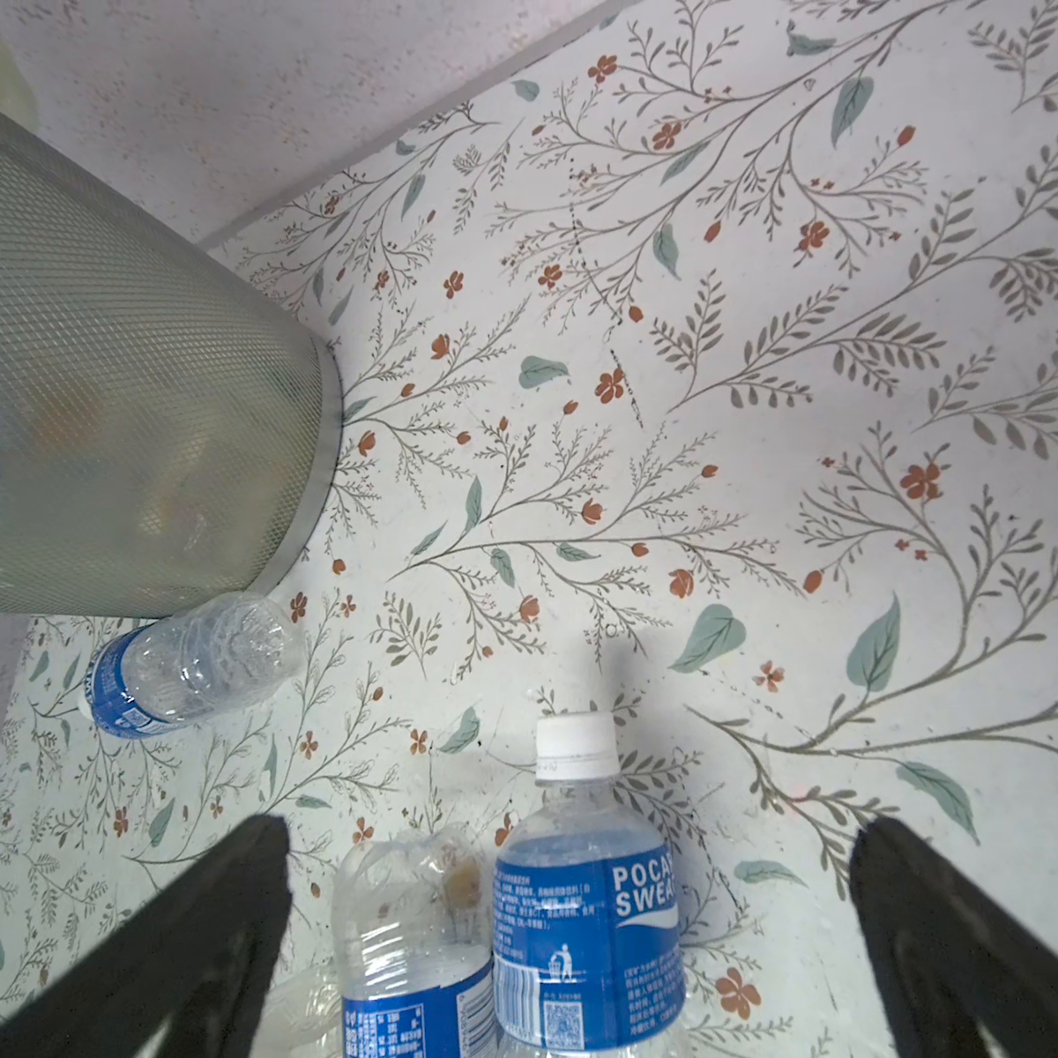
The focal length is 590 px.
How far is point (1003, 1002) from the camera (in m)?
0.065
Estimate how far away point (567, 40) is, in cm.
38.2
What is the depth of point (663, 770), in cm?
24.2
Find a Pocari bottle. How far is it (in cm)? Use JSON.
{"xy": [590, 986], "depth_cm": 17.8}
